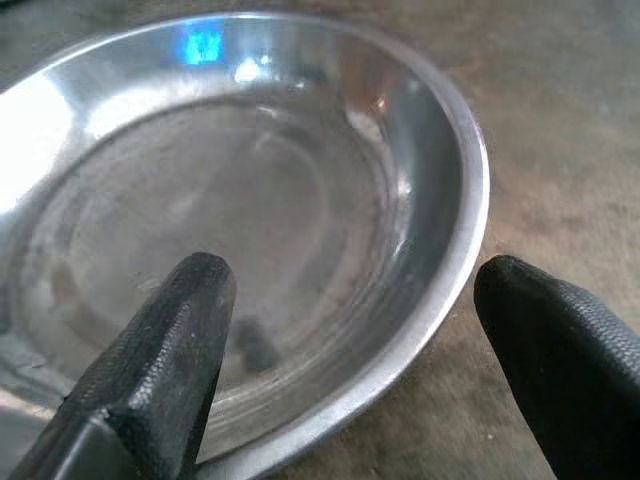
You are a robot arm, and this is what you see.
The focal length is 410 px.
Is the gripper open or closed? Open
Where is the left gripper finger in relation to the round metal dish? The left gripper finger is over the inside of the dish.
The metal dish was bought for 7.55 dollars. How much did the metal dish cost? 7.55 dollars
Tell me the distance from the viewpoint to pixel [61, 170]. (Unit: inches) A rough figure will do. The camera is 7 inches from pixel [61, 170].
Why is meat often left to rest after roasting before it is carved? Resting helps the meat hold on to its juices when it is cut.
What depth would a depth sensor at the camera report for the steel plate located at [300, 199]? (Unit: inches) A rough figure will do. Approximately 6 inches.
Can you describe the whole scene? A shiny, round metal dish with a raised rim rests on a brownish-grey surface. Two dark, textured gripper fingers reach in from the bottom of the view, one over the dish and the other to the right of its rim. Bright reflections, including a blue one, show on the dish's inner side.
